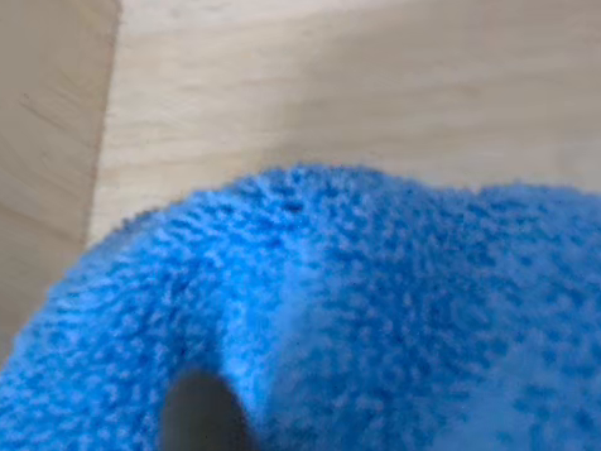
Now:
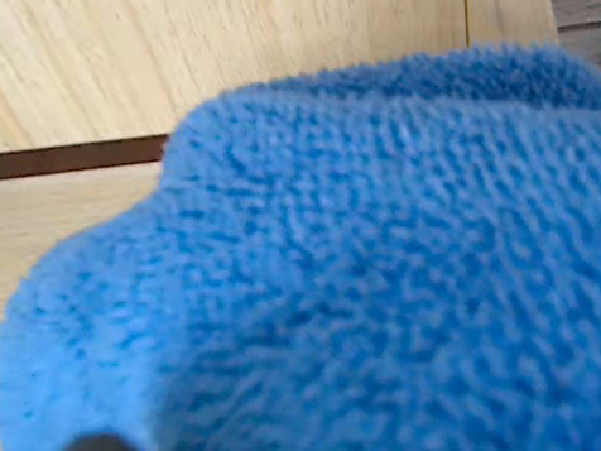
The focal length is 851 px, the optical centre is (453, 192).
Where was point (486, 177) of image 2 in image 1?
moved
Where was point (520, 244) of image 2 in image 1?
moved
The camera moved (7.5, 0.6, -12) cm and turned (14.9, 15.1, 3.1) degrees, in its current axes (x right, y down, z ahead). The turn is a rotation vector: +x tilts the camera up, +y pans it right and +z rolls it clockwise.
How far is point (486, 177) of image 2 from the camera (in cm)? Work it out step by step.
Same point in image 1: it moved, so can't triangulate
Depth by eye ≈ 7.2 cm
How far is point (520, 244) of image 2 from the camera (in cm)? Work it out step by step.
Same point in image 1: it moved, so can't triangulate
Depth by eye ≈ 6.8 cm
